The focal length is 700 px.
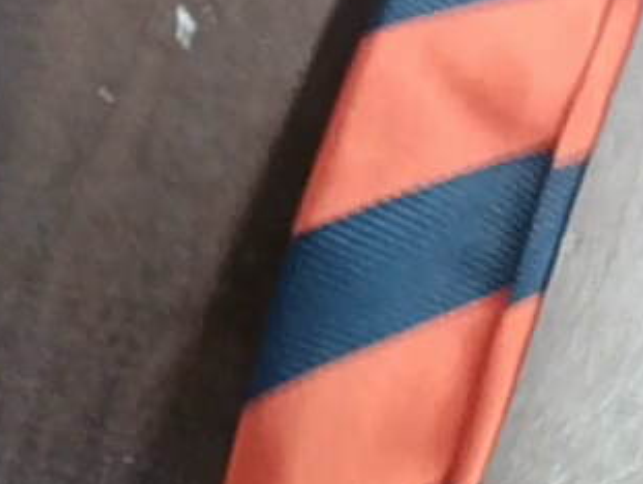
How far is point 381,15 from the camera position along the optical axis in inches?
4.25

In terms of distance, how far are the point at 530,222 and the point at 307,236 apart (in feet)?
0.114

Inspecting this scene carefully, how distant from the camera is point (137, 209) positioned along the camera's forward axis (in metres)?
0.117

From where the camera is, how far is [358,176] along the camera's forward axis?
10.3 centimetres

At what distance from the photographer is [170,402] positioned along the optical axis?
0.119m

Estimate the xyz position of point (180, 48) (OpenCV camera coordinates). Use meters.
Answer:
(-0.023, -0.033, 0.115)

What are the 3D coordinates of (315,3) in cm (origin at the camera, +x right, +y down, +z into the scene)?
(0.0, -4.0, 11.4)

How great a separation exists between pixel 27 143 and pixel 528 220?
0.086 meters

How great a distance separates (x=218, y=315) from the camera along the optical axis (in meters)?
0.118

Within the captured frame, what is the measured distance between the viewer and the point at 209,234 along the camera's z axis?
0.384 feet

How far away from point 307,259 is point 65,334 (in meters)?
0.049

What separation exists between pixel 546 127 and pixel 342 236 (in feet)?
0.122

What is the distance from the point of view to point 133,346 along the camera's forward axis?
11.9 centimetres

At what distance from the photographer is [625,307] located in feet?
0.379

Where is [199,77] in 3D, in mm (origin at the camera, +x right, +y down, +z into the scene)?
(-20, -28, 115)

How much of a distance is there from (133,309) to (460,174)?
2.35 inches

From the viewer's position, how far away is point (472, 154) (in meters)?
0.104

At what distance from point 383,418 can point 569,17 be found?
0.070 m
